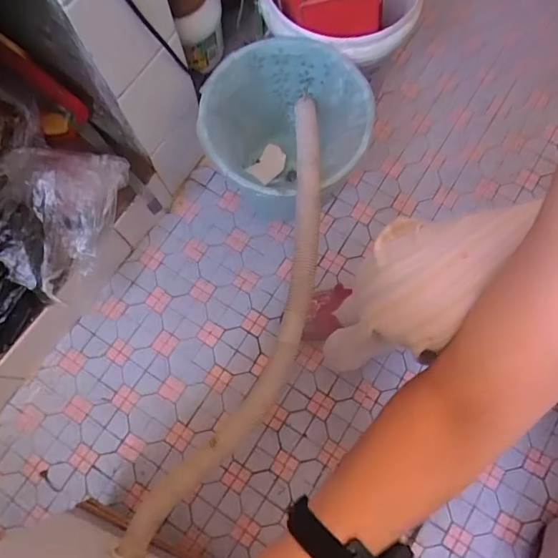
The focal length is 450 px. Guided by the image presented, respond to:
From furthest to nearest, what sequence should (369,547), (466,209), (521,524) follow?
(466,209) > (521,524) > (369,547)

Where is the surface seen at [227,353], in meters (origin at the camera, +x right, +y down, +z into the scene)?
(-0.095, 0.136, 0.831)

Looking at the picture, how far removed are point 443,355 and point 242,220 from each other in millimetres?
596

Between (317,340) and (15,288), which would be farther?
(317,340)

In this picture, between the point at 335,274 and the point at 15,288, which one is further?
the point at 335,274

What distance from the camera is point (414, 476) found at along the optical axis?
340mm

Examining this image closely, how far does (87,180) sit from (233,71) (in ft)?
0.89

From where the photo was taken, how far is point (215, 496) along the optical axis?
0.78 metres

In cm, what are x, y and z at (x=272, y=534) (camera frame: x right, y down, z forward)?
(-1.0, 43.1, 76.1)

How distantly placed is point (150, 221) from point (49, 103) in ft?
0.82

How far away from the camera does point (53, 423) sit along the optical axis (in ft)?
2.63

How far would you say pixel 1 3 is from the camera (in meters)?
0.55

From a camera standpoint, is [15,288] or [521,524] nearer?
[15,288]

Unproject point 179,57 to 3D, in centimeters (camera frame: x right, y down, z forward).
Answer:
(-14.4, -32.2, 65.8)

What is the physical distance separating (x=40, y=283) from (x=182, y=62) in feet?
1.29

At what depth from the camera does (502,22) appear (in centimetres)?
91.0

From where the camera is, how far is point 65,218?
0.69 meters

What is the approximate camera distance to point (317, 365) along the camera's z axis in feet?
2.73

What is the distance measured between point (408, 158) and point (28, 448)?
34.99 inches

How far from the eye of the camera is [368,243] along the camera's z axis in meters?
0.87

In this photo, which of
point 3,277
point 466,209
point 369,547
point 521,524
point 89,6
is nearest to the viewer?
point 369,547

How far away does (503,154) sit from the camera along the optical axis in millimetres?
910

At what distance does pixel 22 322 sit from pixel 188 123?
43.9 centimetres
